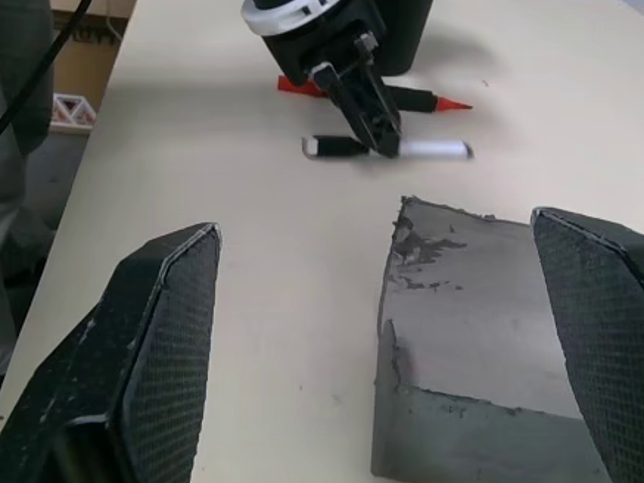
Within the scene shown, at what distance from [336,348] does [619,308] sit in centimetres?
17.1

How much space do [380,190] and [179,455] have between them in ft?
0.877

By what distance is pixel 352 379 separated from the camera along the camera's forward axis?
9.09 inches

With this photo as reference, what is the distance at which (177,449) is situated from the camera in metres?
0.076

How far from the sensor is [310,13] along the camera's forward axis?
0.286m

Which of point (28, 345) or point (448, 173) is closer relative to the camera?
point (28, 345)

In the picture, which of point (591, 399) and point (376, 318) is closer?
point (591, 399)

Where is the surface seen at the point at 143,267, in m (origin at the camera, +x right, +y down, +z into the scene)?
(-0.023, 0.003, 0.076)

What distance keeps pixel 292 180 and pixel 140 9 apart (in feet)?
0.914

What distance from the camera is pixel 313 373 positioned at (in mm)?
230

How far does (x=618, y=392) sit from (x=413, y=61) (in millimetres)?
428

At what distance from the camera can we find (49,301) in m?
0.239

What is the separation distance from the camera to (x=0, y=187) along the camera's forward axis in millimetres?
768

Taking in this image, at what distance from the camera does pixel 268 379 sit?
22.5 cm

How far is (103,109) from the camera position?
1.159 ft

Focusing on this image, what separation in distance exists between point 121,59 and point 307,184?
0.189 metres

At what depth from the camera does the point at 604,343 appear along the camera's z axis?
8.0 centimetres

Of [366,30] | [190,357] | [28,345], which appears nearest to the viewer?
[190,357]

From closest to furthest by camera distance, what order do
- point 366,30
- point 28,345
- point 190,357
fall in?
point 190,357 → point 28,345 → point 366,30

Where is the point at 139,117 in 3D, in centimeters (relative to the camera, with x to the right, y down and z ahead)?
(-11.2, -7.7, 35.2)

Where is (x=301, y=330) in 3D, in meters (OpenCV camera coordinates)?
(-0.009, 0.036, 0.244)

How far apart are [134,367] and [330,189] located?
0.265 m
